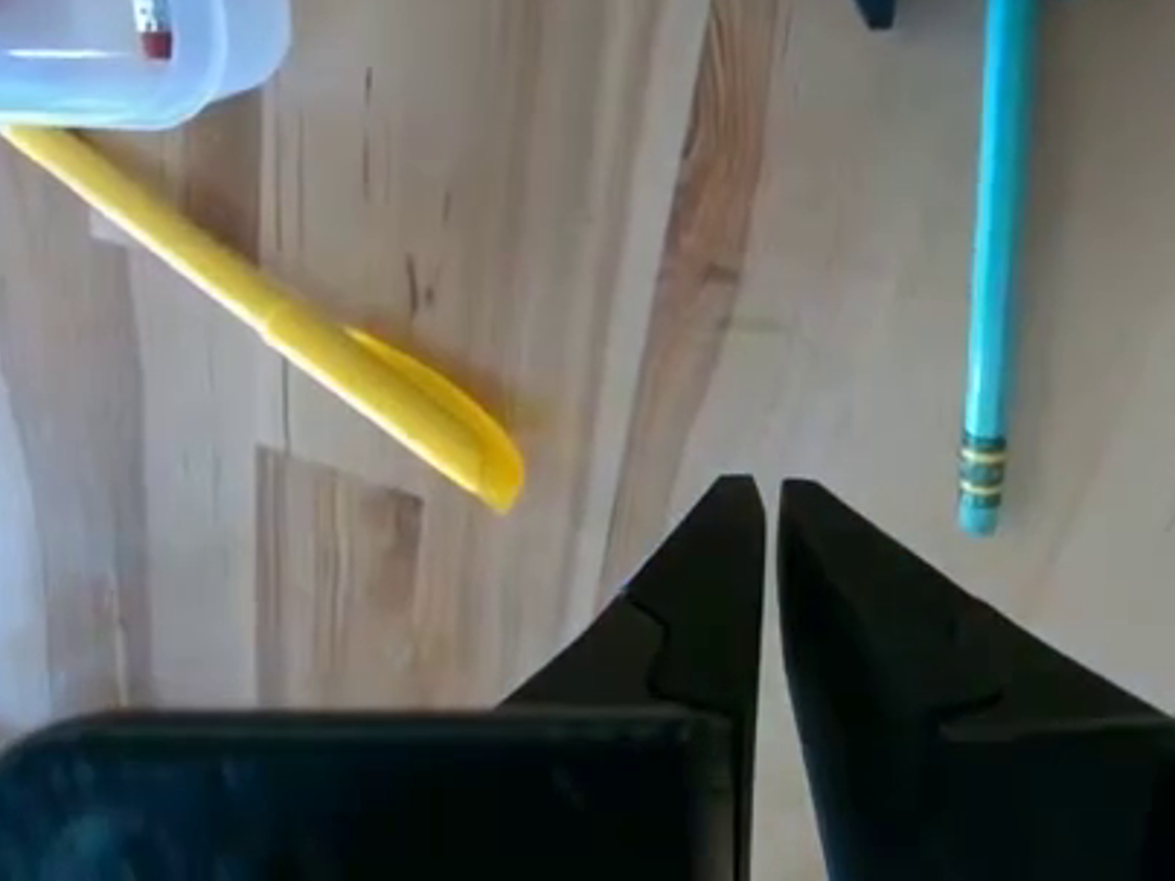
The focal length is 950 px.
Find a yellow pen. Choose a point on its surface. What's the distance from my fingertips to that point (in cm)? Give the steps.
Where the fingertips would meet: pixel (780, 529), depth: about 11.0 cm
Yellow pen: pixel (269, 321), depth: about 20.3 cm
Forward = object depth - fingertip depth = 20.3 - 11.0 = 9.3 cm
Right of the fingertips: about -10.2 cm
Down from the fingertips: about -2.8 cm
Total distance = sqrt(forward^2 + right^2 + down^2) = sqrt(9.3^2 + (-10.2)^2 + (-2.8)^2) = 14.1 cm
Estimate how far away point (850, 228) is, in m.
0.172
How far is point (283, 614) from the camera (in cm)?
24.1
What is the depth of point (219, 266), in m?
0.202
